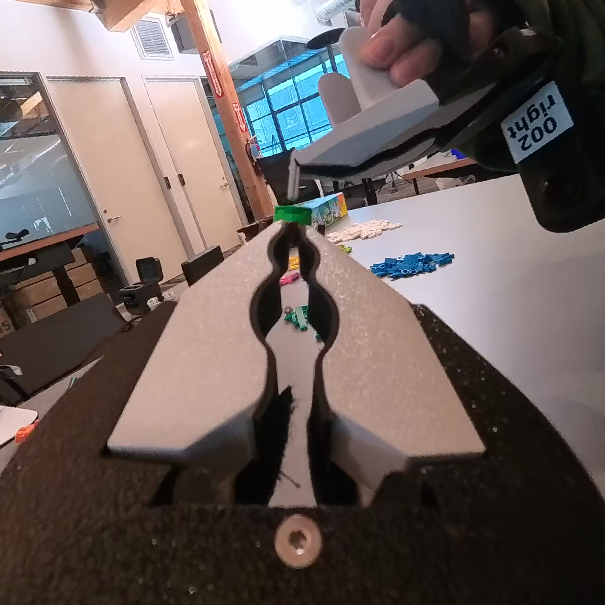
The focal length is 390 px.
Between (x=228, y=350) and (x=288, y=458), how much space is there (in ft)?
0.619

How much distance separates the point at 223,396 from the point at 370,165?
5.82 inches

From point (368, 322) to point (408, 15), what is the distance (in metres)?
0.152

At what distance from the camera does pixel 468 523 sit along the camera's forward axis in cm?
5.5

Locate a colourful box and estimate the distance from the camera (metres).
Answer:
[328,207], 0.991 metres

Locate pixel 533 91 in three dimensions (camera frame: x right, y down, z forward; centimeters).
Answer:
(13.2, -12.3, 21.9)

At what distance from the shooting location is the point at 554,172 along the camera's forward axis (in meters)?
0.223

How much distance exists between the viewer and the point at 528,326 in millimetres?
309

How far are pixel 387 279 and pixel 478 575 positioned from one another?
46.5 centimetres

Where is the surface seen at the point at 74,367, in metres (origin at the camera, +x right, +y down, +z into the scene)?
(-0.349, 0.095, 0.603)

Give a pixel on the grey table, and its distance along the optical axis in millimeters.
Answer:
(536, 332), 298 millimeters

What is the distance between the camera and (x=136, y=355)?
81 millimetres

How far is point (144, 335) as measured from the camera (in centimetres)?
8.6

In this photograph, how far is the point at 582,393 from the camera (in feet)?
0.758

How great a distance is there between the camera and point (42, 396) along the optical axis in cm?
47.3

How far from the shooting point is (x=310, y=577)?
1.97 inches
